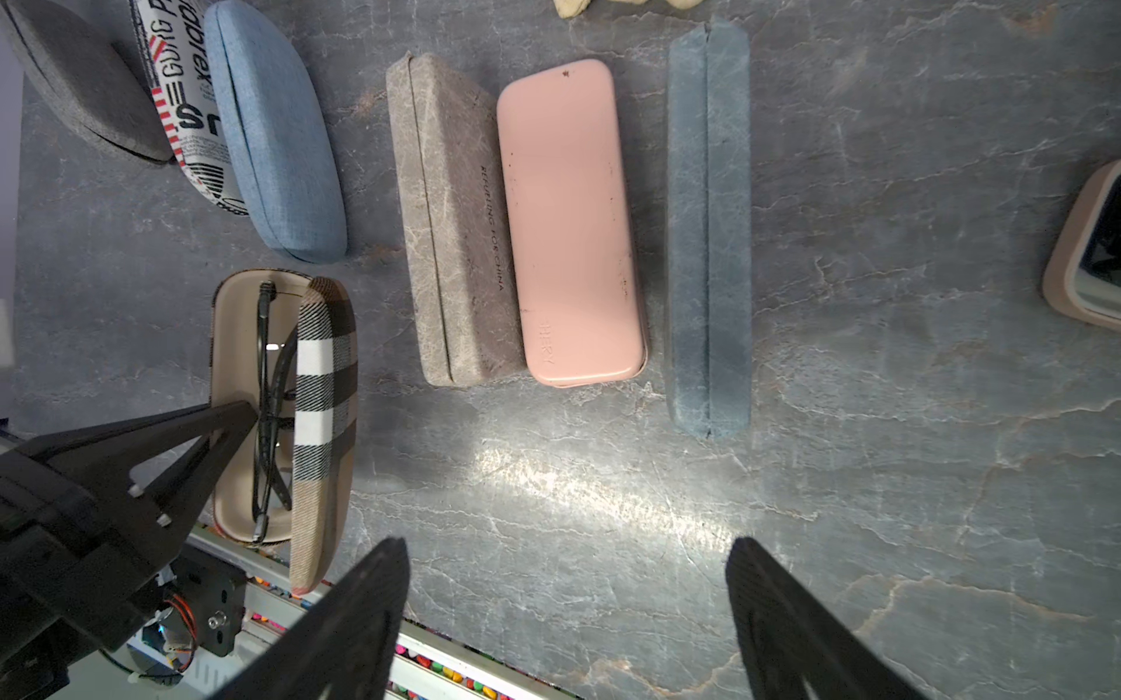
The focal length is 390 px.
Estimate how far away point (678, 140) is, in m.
0.168
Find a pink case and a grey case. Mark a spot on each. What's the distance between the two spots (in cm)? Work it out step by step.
Pink case: pixel (558, 120), depth: about 21.4 cm
Grey case: pixel (441, 110), depth: about 19.8 cm
Offset across the image: about 5.9 cm
Depth offset = 21.4 - 19.8 = 1.6 cm
Total distance = sqrt(offset across the image^2 + depth offset^2) = sqrt(5.9^2 + 1.6^2) = 6.1 cm
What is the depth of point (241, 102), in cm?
23.1
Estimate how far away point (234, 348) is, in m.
0.222
